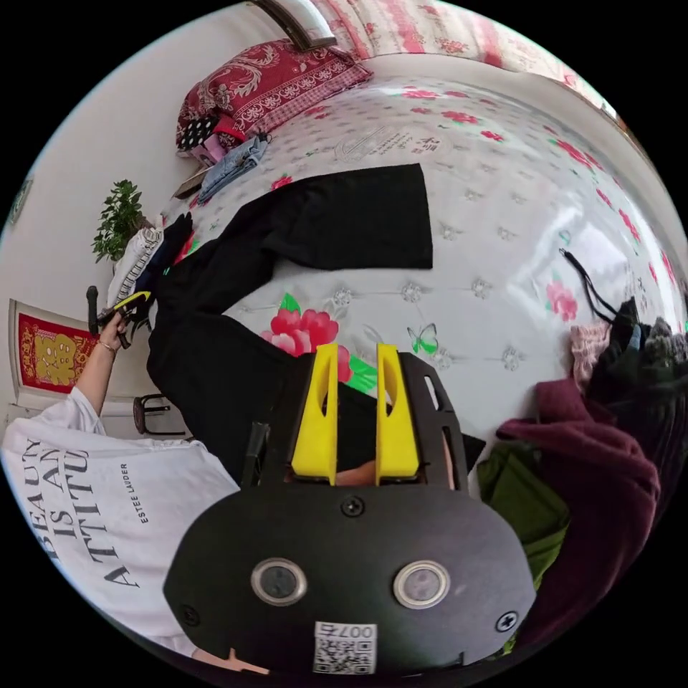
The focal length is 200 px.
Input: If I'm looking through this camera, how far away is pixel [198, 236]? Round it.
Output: The depth is 27 inches.
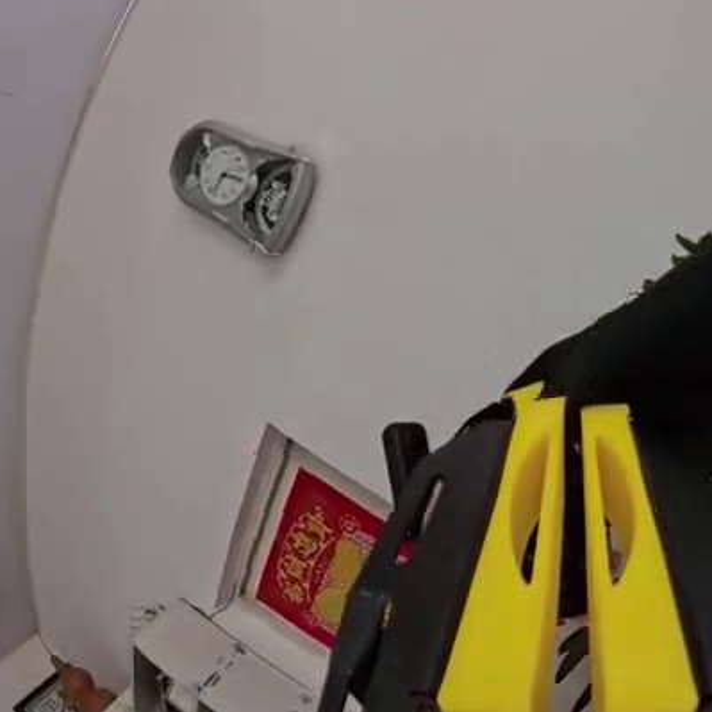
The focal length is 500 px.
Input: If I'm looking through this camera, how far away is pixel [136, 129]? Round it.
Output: The depth is 83 inches.
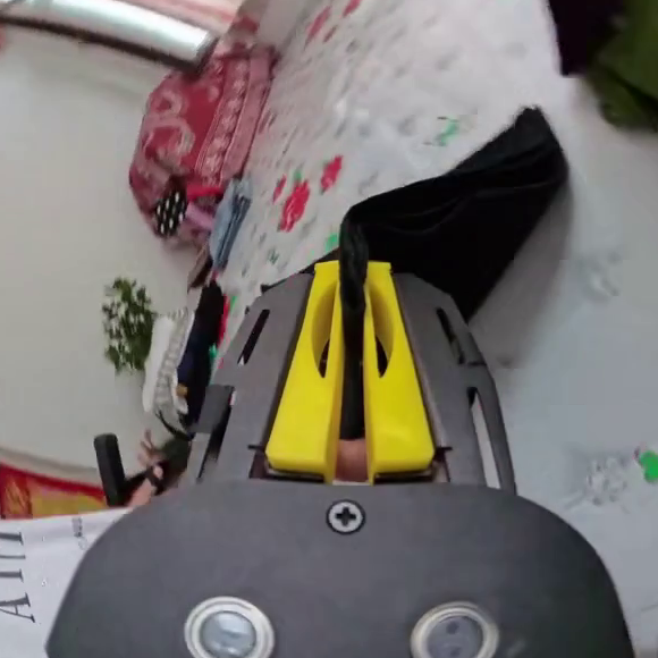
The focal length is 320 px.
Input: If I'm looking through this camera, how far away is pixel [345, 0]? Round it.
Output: The depth is 37 inches.
